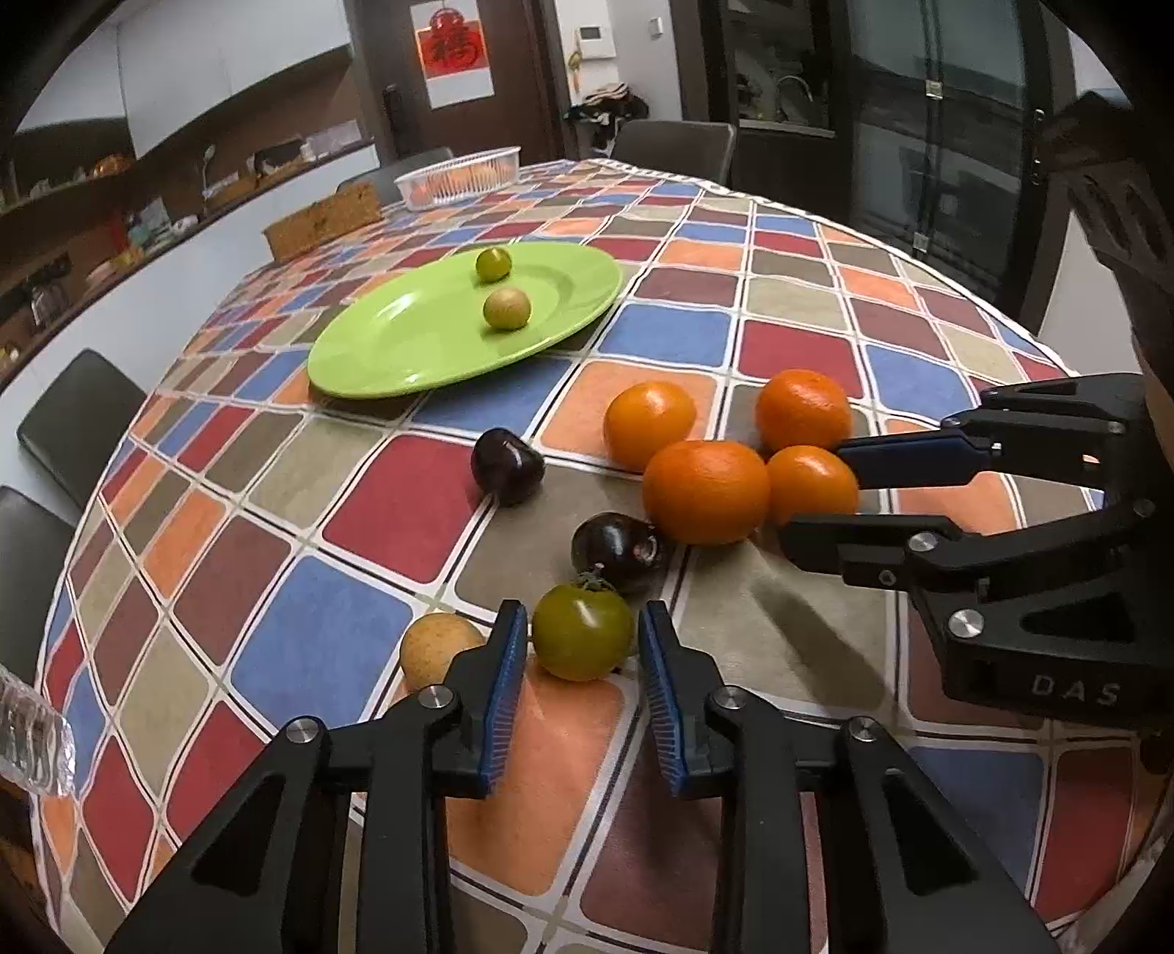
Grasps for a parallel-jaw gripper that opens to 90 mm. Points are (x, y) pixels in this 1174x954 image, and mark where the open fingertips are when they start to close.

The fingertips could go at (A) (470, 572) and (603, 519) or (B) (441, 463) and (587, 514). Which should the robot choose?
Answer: B

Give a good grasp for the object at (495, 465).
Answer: [[453, 501], [572, 459]]

